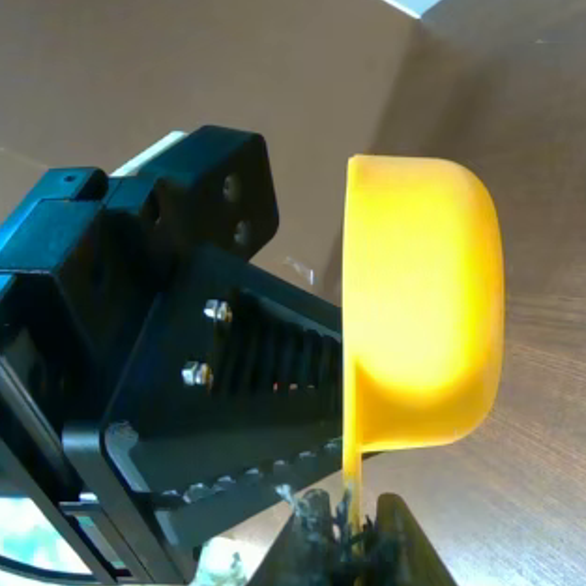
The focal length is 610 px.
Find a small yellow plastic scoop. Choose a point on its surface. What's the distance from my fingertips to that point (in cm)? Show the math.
Where the fingertips would meet: at (356, 521), depth ≈ 9.5 cm
Small yellow plastic scoop: at (424, 270), depth ≈ 9.9 cm
Forward = object depth - fingertip depth = 9.9 - 9.5 = 0.4 cm
Right of the fingertips ≈ 1.1 cm
Down from the fingertips ≈ -3.9 cm
Total distance = sqrt(forward^2 + right^2 + down^2) = sqrt(0.4^2 + 1.1^2 + (-3.9)^2) = 4.1 cm
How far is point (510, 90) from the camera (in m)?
0.569
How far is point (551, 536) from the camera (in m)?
0.340
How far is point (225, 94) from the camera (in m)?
0.845
